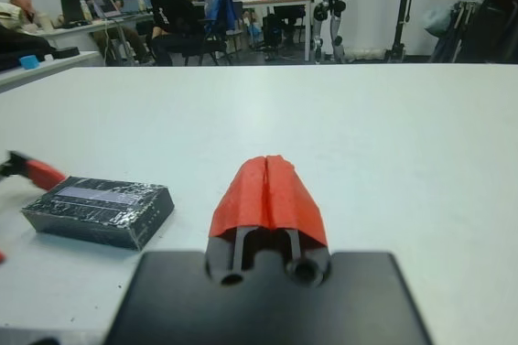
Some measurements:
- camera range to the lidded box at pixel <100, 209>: 22.8 cm
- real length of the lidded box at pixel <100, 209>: 12.2 cm
